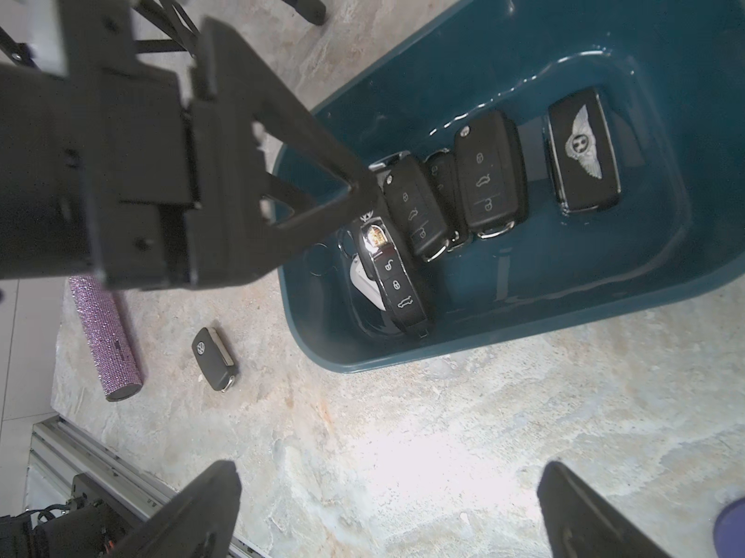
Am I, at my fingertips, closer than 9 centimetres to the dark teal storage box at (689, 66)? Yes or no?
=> No.
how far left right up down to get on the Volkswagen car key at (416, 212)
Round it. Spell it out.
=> Right: two centimetres; up: four centimetres.
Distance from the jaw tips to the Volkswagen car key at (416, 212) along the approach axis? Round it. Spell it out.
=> Fourteen centimetres.
